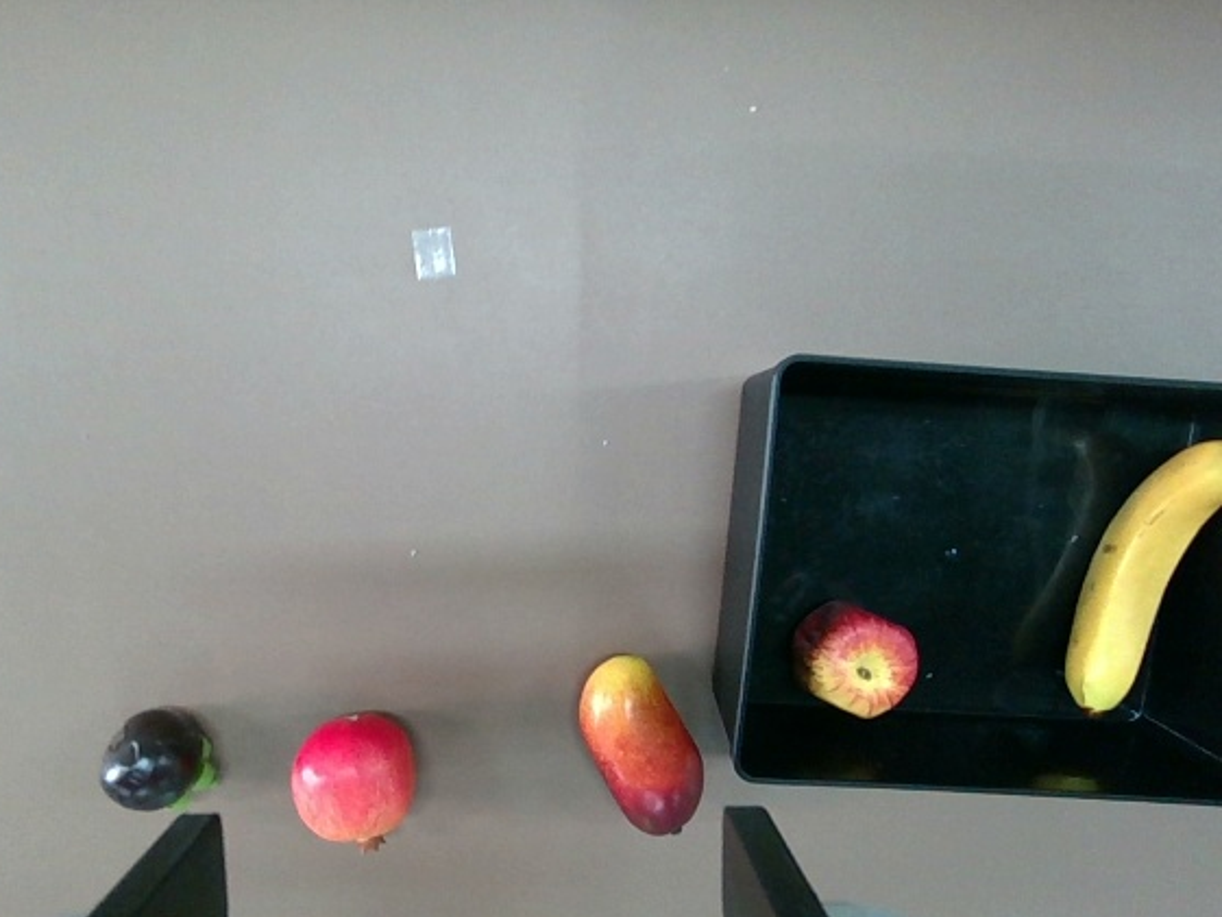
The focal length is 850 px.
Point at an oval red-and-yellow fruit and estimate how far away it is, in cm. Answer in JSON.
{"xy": [643, 750], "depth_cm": 52.7}
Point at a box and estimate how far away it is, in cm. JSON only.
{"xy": [944, 499], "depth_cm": 55.8}
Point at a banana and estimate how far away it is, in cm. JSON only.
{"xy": [1162, 517], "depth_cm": 52.8}
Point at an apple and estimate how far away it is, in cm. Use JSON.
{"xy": [857, 658], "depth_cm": 50.8}
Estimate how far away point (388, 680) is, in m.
0.568
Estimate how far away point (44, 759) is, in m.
0.573
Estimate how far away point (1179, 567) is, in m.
0.561
